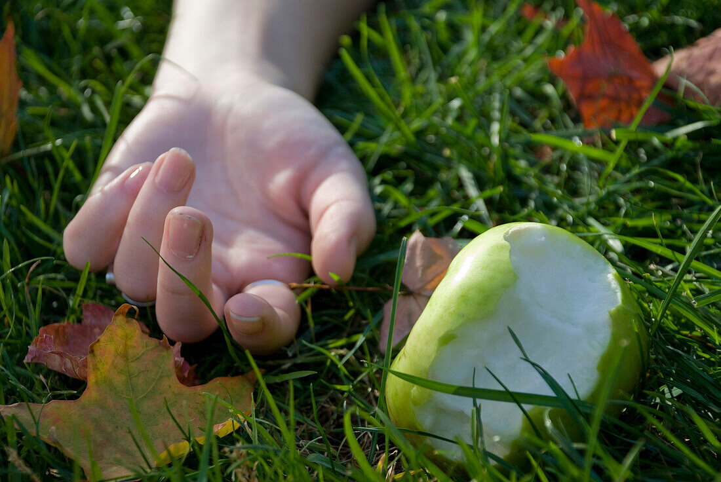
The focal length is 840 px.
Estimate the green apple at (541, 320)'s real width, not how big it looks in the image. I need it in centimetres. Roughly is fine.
About 8 centimetres
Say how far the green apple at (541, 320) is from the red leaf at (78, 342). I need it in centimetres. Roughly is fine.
About 16 centimetres
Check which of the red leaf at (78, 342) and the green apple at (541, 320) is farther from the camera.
The red leaf
